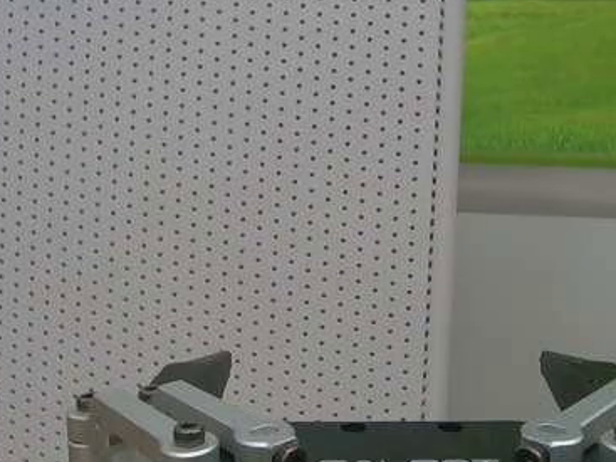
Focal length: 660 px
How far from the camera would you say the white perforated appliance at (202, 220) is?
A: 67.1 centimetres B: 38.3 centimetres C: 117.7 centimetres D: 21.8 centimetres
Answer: A
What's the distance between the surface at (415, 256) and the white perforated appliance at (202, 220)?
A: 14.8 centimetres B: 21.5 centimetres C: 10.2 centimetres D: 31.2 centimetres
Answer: B
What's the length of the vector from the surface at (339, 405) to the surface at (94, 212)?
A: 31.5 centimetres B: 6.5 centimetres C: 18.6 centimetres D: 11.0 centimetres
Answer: A
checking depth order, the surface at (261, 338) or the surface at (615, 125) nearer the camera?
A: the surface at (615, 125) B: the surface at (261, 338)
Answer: B
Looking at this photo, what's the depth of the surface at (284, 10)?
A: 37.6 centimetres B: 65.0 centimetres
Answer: B
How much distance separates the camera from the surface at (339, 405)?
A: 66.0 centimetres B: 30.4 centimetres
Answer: A
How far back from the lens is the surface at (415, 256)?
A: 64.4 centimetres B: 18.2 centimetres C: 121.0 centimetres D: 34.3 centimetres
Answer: A
